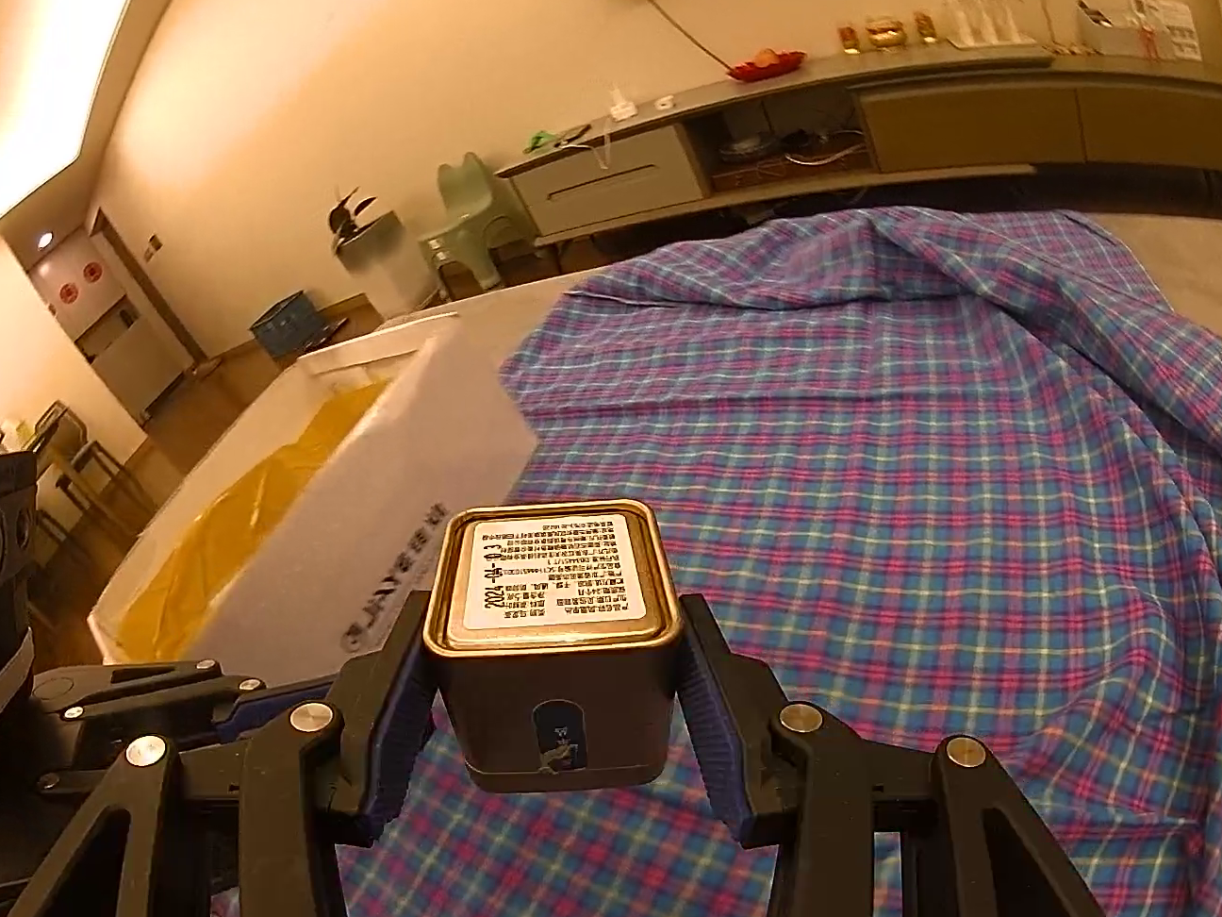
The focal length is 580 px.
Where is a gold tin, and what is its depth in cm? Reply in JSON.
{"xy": [553, 623], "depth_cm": 10.1}
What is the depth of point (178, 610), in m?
0.40
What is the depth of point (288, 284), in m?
3.31
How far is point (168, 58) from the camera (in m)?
2.25
